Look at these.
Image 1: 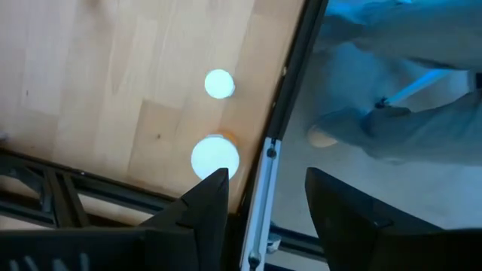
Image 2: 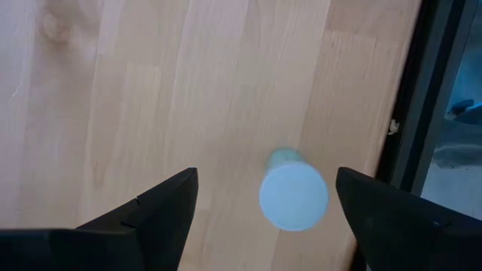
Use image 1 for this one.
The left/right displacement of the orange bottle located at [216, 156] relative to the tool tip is 3.5 centimetres to the left.
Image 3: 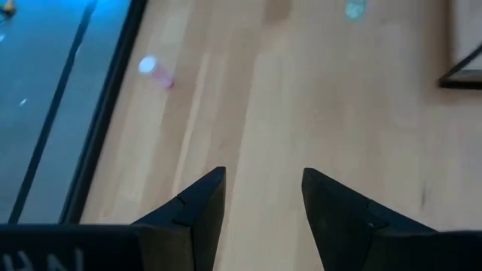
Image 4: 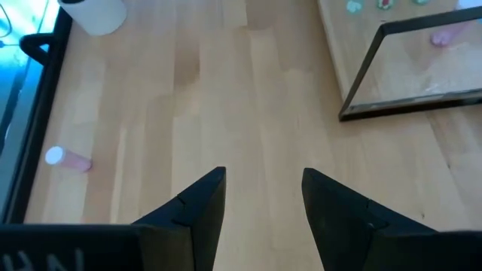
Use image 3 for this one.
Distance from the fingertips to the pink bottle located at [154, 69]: 31.8 centimetres.
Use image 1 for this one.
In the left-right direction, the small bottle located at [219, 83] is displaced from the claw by 3.2 centimetres to the left.
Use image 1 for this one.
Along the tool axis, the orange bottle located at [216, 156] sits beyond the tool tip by 11.1 centimetres.
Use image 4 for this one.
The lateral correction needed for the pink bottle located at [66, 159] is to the left.
